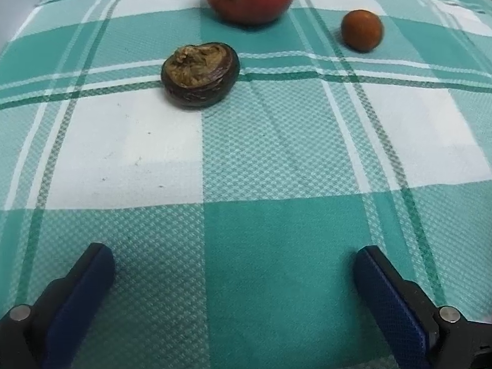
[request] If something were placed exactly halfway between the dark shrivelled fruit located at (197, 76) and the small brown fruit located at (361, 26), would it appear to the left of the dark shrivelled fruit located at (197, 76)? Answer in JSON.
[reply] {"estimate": "no"}
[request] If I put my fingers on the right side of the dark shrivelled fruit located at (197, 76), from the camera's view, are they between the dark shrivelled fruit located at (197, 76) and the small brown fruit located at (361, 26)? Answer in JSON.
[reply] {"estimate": "yes"}
